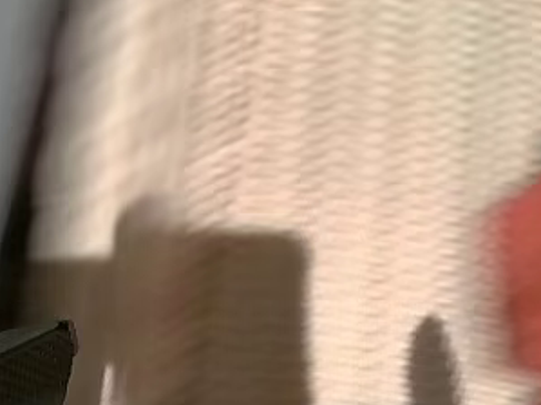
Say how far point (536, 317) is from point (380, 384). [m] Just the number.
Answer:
0.049
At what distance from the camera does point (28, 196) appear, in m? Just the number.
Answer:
0.220
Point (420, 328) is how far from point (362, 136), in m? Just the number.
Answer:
0.059
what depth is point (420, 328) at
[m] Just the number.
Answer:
0.206
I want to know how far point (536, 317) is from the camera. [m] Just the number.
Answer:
0.201
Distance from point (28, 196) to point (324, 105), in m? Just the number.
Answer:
0.094
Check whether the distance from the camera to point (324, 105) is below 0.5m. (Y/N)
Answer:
Y
